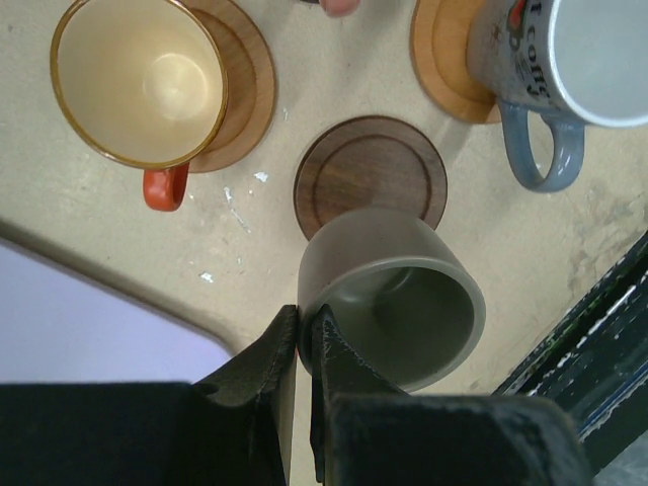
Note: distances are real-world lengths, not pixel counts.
How far is point <519, 136> from point <406, 376>?

5.0 inches

Could you check which is nearer to the camera, point <486, 172> or point <519, 136>?

point <519, 136>

Depth estimate for point <423, 79>, please.

8.2 inches

